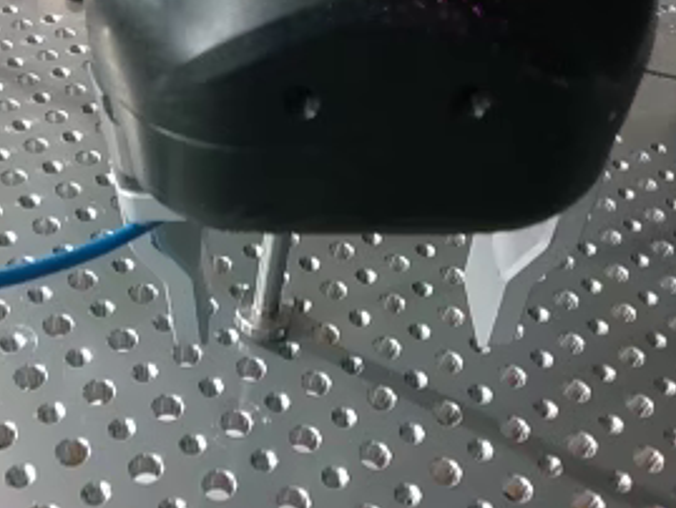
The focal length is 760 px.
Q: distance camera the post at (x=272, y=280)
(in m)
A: 0.227
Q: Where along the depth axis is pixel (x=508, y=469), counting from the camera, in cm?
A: 21.9
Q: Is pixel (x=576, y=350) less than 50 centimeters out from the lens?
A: Yes.
